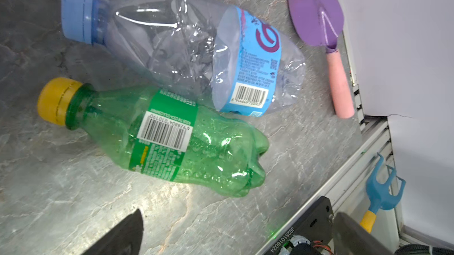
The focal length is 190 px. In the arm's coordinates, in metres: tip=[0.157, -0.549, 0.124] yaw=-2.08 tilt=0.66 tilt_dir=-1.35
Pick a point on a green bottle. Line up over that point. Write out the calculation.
Green bottle: pixel (167, 138)
Going straight down, the gripper lands at: (191, 186)
Offset right in the picture ≈ -0.019 m
Offset up in the picture ≈ 0.036 m
Picture right, in the arm's axes = (cos(yaw), sin(yaw)) = (cos(-2.08), sin(-2.08)) = (-0.487, -0.873)
Picture up, in the arm's axes = (-sin(yaw), cos(yaw)) = (0.873, -0.487)
Move = offset right × picture right + offset up × picture up = -0.019 × (-0.487, -0.873) + 0.036 × (0.873, -0.487) = (0.041, -0.001) m
Goal = tip + move = (0.157, -0.549) + (0.041, -0.001) = (0.198, -0.550) m
Distance to move = √(0.041² + (-0.001)²) = 0.041 m
Lined up already (within 0.02 m)? 0.041 ≥ 0.02, so no
